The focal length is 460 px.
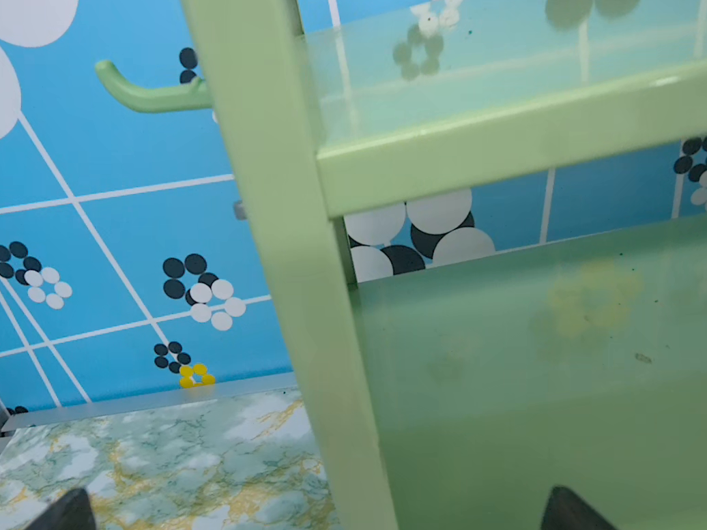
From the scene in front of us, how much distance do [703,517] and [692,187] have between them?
1.057 feet

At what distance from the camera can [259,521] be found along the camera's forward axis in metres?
0.325

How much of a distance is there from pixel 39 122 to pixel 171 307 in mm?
188

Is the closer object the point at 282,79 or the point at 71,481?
the point at 282,79

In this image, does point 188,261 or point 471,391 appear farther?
point 188,261

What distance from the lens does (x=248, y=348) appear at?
0.462 m

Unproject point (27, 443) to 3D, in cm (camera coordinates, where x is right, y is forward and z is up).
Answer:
(-31.2, 41.9, -15.9)

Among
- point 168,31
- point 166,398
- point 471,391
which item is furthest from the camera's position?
point 166,398

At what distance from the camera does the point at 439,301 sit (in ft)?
0.937

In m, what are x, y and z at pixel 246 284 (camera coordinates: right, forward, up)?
(-0.102, 0.429, -0.016)

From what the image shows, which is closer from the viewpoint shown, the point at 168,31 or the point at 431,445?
the point at 431,445

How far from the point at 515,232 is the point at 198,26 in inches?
15.46

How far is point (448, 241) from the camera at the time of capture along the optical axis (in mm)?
419

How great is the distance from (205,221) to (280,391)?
161 millimetres

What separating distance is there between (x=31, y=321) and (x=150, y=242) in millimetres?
158

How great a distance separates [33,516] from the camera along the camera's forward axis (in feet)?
1.162

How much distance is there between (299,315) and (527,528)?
5.42 inches

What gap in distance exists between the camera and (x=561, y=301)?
0.268 metres

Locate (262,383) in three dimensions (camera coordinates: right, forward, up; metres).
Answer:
(-0.091, 0.453, -0.109)

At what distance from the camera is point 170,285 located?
42.5 centimetres

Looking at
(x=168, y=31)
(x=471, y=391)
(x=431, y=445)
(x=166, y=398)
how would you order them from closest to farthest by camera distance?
(x=431, y=445)
(x=471, y=391)
(x=168, y=31)
(x=166, y=398)

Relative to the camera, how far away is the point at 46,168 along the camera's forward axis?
0.365 meters

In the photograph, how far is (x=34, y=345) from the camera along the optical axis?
0.447m
